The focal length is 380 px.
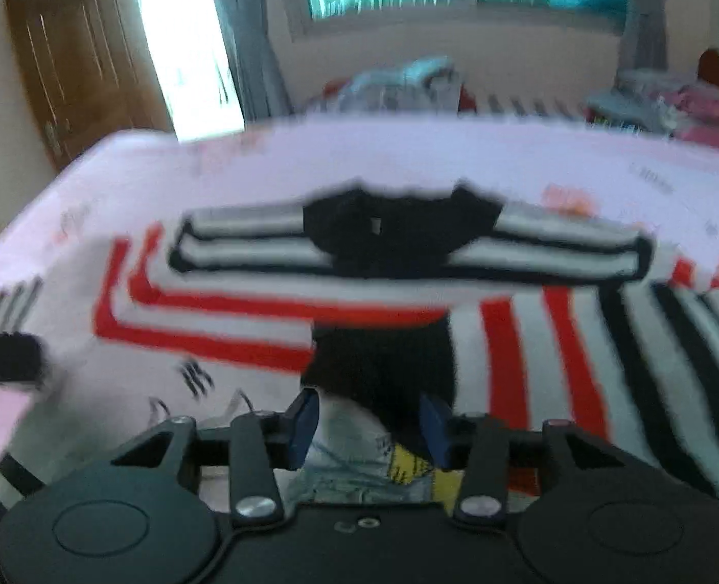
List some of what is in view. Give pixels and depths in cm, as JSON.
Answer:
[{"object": "black cuff", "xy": [384, 370], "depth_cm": 16.0}, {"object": "blown-out doorway", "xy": [185, 48], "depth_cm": 294.6}, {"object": "striped sweater", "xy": [328, 313], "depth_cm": 22.2}, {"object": "bed", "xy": [481, 156], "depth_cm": 35.7}]

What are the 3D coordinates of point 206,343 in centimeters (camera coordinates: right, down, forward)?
(-9.3, 3.0, 21.7)

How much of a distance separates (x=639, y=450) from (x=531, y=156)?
31.1cm

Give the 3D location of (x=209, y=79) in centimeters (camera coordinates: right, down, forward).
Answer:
(-150.1, -212.8, 314.8)

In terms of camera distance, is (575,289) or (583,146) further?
(583,146)

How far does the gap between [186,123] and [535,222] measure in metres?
3.672

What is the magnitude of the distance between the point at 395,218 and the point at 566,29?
68.70 inches

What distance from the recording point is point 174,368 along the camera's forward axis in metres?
0.205

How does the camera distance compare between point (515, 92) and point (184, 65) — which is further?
point (184, 65)

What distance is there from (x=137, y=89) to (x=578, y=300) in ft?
8.709

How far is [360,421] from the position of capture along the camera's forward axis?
162 millimetres

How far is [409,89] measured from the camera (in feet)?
3.962

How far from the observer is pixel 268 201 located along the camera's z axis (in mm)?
340

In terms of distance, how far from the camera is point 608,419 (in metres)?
0.139

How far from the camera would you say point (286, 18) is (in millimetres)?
1514

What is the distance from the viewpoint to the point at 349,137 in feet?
1.414

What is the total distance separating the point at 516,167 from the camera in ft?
1.084

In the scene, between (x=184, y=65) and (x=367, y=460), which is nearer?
(x=367, y=460)
